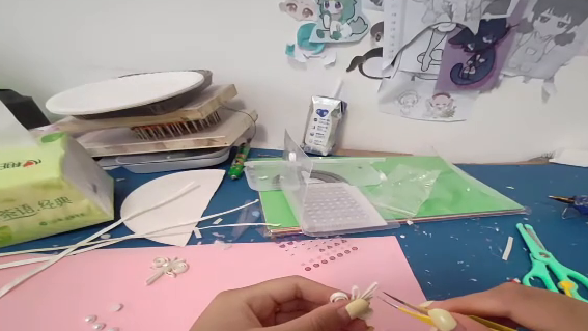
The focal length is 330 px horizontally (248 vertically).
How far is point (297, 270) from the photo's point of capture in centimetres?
27.2

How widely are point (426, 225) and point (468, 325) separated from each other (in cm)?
23.9

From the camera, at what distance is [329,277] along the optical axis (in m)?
0.260

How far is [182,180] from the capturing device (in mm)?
430

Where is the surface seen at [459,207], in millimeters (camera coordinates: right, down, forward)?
(187, 60, 352)

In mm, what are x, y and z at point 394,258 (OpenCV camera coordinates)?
(95, 112, 285)

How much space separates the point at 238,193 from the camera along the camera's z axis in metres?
0.404

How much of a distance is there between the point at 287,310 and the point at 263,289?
0.096ft

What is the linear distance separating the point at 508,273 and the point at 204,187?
351 millimetres

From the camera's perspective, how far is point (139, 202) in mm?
376

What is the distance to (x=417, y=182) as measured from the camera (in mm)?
380

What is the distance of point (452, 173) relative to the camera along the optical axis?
0.452 m

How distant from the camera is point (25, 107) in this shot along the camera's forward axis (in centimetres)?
58.2

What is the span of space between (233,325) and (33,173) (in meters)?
0.250

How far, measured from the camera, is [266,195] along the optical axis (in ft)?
1.259

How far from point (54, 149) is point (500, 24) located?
539 millimetres

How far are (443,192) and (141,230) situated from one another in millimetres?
339

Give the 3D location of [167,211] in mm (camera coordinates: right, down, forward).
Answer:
(-134, 65, 362)
